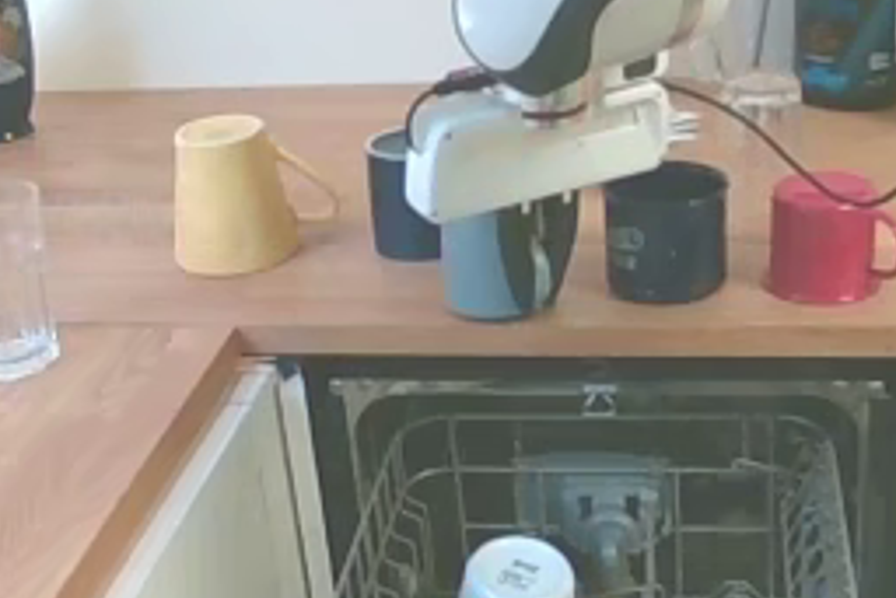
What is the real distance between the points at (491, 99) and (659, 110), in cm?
13.1
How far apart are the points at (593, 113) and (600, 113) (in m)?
0.006
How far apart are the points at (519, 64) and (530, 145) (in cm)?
18.2
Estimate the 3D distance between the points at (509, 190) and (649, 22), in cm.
19.9
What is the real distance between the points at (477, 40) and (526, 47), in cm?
3.4
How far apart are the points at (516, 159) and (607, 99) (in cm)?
7.5
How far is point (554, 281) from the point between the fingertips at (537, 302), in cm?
2.5
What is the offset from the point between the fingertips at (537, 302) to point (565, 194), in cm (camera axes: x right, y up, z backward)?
1.8, 8.0, 4.5
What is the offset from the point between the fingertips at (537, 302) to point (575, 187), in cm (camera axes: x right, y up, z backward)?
2.5, 8.5, 4.3
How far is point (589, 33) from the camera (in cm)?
76.5
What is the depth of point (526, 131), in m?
0.95
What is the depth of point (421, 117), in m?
0.92
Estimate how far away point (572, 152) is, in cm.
97.7
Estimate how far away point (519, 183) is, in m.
0.96
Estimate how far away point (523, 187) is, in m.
0.97
